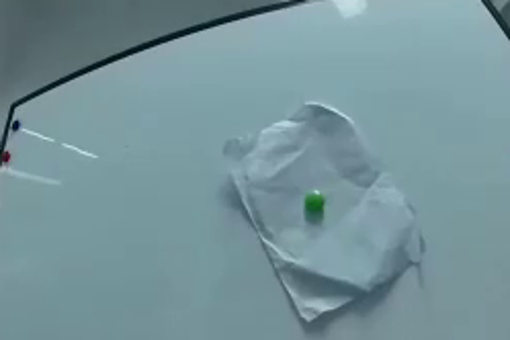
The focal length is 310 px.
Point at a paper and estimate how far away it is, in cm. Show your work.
Pixel: (345, 252)
Edge pixels: (260, 235), (387, 174)
Size in pixels = √((387 − 260)² + (235 − 174)²) = 141 px
Actual size ≈ 20.6 cm
Depth = focal length × actual size ÷ size in pixels = 310 × 20.6 ÷ 141 = 45.3 cm
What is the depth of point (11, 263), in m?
0.54
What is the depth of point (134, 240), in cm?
49.6
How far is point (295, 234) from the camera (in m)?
0.44
